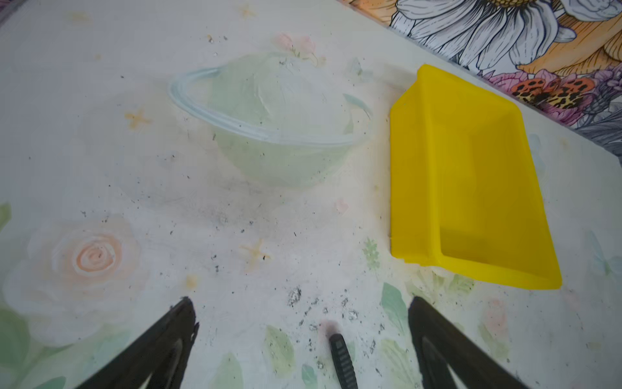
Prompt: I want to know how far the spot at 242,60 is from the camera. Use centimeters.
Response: I'd say 30.2 cm.

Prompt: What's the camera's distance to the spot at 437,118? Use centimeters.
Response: 36.0 cm or so.

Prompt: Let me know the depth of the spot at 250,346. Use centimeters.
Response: I'd say 20.4 cm.

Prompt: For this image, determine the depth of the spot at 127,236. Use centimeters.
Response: Approximately 20.3 cm.

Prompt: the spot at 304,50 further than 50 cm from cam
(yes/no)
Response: No.

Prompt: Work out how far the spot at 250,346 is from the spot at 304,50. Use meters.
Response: Around 0.370 m, point to point.

